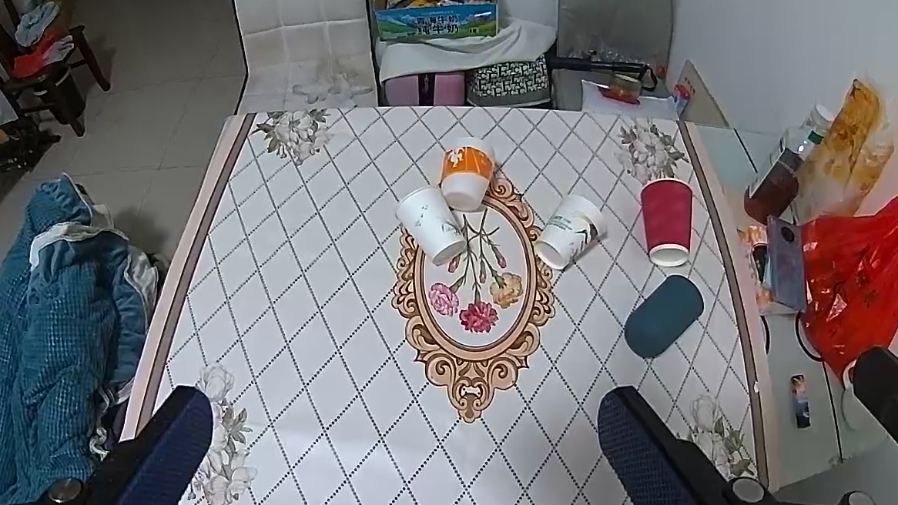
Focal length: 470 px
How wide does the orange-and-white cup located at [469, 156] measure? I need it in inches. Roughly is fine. 3 in
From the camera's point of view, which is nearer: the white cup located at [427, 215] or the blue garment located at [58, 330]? The white cup
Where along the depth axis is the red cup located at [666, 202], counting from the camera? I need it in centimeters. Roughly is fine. 60 cm
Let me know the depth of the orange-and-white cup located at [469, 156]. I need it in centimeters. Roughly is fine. 65 cm
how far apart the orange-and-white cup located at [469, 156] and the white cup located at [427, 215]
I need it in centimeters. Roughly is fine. 11 cm
